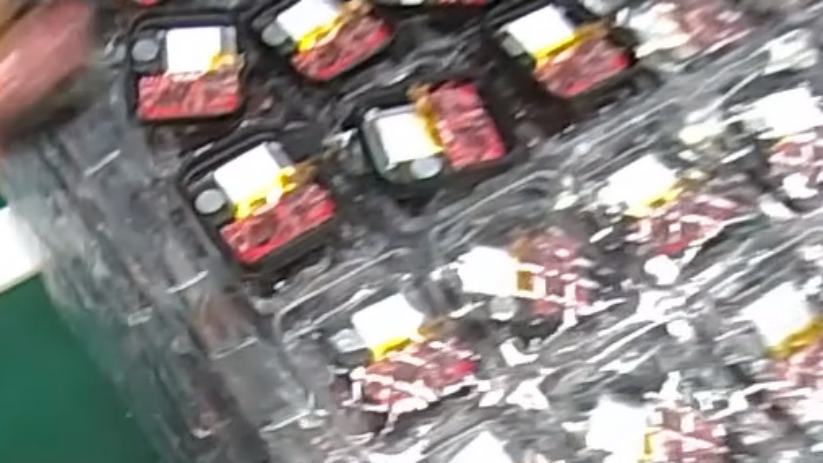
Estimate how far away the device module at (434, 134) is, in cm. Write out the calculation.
Edges: (364, 149), (493, 116)
True span ≈ 3.9 cm
Span in pixels = sqrt((493 - 364)^2 + (149 - 116)^2) = 133 px
Focal length ≈ 940 px
Depth = focal length * true span / span in pixels = 940 * 3.9 / 133 = 27.6 cm
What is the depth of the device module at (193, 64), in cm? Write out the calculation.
Edges: (127, 70), (245, 70)
True span ≈ 3.6 cm
Span in pixels = 245 - 127 = 118 px
Depth = focal length * true span / span in pixels = 940 * 3.6 / 118 = 28.7 cm
